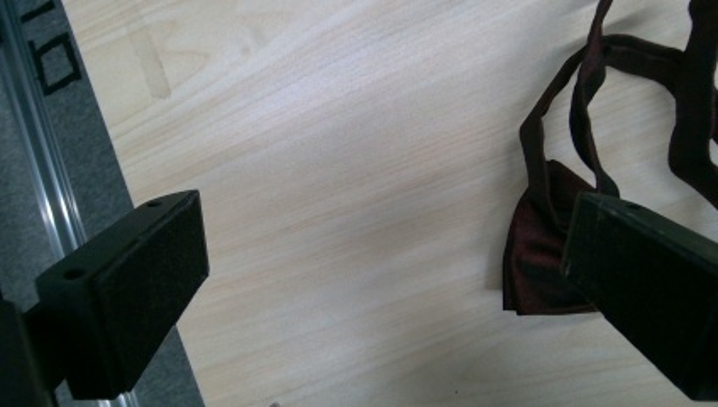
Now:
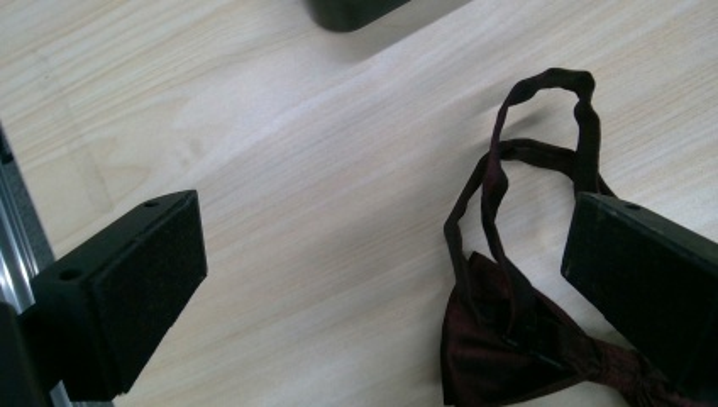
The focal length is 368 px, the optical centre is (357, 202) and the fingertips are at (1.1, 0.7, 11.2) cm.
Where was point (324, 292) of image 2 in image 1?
[382, 192]
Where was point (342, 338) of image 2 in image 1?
[397, 241]
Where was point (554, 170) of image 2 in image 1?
[649, 79]
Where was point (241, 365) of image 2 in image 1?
[289, 260]
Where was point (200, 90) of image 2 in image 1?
out of view
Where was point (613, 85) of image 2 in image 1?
out of view
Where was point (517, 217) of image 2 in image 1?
[600, 128]
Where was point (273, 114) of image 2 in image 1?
[342, 2]
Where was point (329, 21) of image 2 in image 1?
out of view
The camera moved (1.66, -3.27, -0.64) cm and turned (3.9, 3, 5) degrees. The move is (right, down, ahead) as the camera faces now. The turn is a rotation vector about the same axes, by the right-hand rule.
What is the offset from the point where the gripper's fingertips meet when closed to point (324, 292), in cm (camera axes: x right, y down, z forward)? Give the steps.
Match in image 1: (382, 192)
Lens distortion: small
Without the rotation = (382, 192) rotated by (-3.9, -3, -5) degrees = (363, 216)
Shift in y = 216 − 292 = -76 px
Pixels from centre = 216 − 202 = 14 px
Depth = (focal length × move down − pixels from centre × move ahead) / shift = (368 × (-3.27) − 14 × (-0.64)) / (-76) = (-1203.36 − (-8.96)) / (-76) = -1194.4 / (-76) = 15.7 cm
Right of the camera = (x − centre x) × depth / focal length = (324 − 357) × 15.7 / 368 = -1.4 cm
Down from the camera = (y − centre y) × depth / focal length = (292 − 202) × 15.7 / 368 = 3.8 cm
Offset = (right, down, depth) − fingertips = (-1.4, 3.8, 15.7) − (1.1, 0.7, 11.2) = (-2.5, 3.1, 4.5) cm
If I closed now, would that point be between the fingertips? no
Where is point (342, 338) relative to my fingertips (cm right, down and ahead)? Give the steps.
Match in image 1: (397, 241)
Lens distortion: small
Without the rotation = (397, 241) rotated by (-3.9, -3, -5) degrees = (382, 263)
Shift in y = 263 − 338 = -75 px
Pixels from centre = 263 − 202 = 61 px
Depth = (focal length × move down − pixels from centre × move ahead) / shift = (368 × (-3.27) − 61 × (-0.64)) / (-75) = (-1203.36 − (-39.04)) / (-75) = -1164.32 / (-75) = 15.5 cm
Right of the camera = (x − centre x) × depth / focal length = (342 − 357) × 15.5 / 368 = -0.6 cm
Down from the camera = (y − centre y) × depth / focal length = (338 − 202) × 15.5 / 368 = 5.7 cm
Offset = (right, down, depth) − fingertips = (-0.6, 5.7, 15.5) − (1.1, 0.7, 11.2) = (-1.7, 5.0, 4.3) cm
If I closed now, would that point be between the fingertips? no
